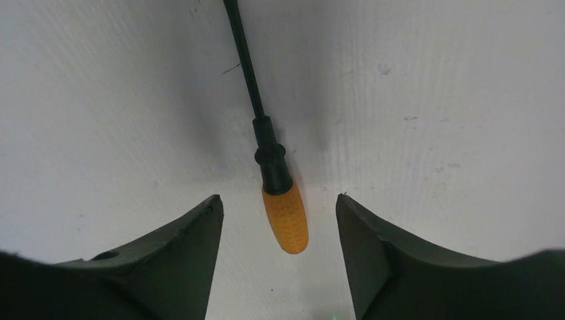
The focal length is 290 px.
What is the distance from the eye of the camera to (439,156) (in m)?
0.168

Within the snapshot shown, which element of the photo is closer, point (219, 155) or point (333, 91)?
point (333, 91)

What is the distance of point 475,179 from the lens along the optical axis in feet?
0.600

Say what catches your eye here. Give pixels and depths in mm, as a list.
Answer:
- screwdriver (271, 163): 150 mm

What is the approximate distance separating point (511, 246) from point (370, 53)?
8.82 inches

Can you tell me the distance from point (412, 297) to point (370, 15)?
0.105m

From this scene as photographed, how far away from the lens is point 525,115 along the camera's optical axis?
152 millimetres

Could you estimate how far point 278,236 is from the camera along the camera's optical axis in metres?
0.180

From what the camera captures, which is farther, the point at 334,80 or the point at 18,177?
the point at 18,177

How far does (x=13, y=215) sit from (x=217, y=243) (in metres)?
0.157

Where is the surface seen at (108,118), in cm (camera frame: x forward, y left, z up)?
(14.3, 8.7, 2.2)

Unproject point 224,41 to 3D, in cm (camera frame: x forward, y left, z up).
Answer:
(12.1, 2.4, 5.1)

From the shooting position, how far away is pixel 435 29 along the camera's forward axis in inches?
4.75

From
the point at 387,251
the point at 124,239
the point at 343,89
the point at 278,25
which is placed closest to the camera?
the point at 387,251

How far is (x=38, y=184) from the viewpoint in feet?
0.560

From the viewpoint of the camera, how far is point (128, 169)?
0.543 ft

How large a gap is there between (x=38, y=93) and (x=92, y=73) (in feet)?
0.099

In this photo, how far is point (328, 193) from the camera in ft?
0.608
